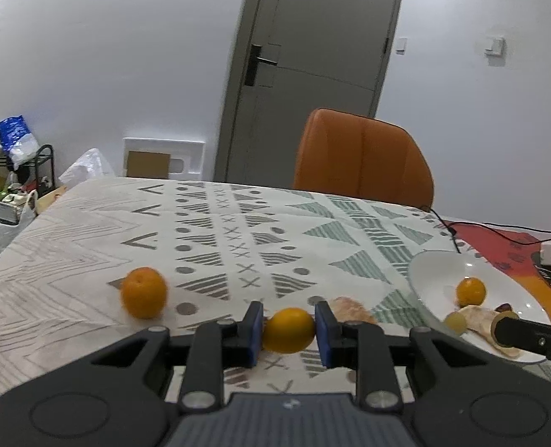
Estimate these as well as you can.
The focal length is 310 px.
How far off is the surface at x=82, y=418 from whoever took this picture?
About 4.5 centimeters from the camera.
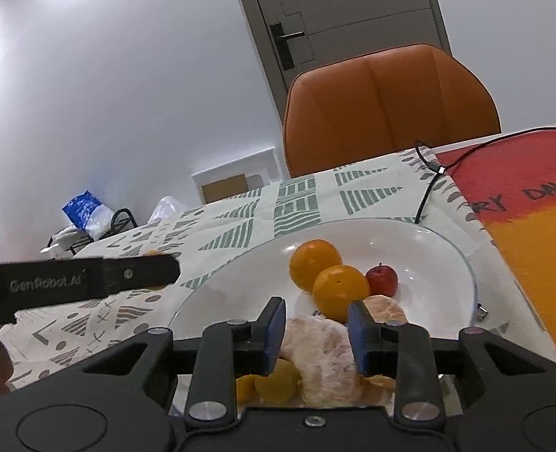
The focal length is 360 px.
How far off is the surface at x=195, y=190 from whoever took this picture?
About 192.3 centimeters from the camera.
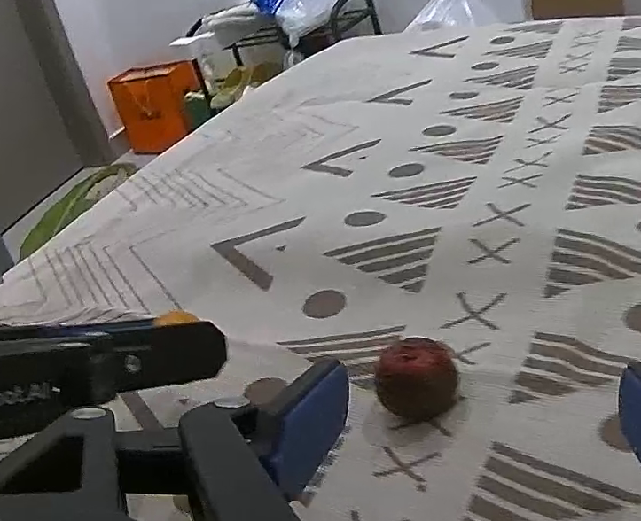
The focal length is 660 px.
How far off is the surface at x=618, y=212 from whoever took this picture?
About 24.2 centimeters from the camera.
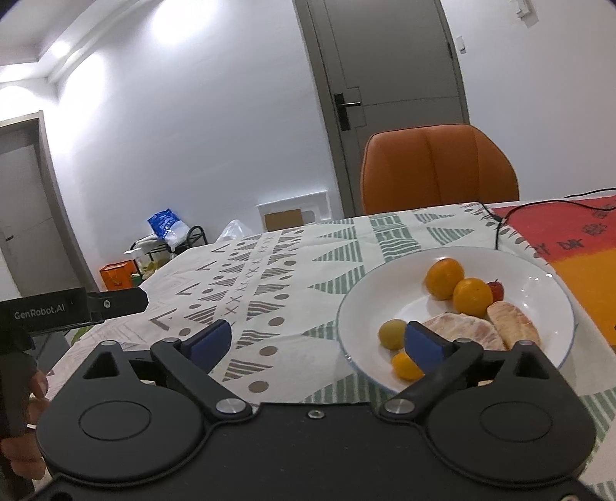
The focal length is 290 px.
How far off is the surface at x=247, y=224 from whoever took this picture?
About 192.3 centimeters from the camera.
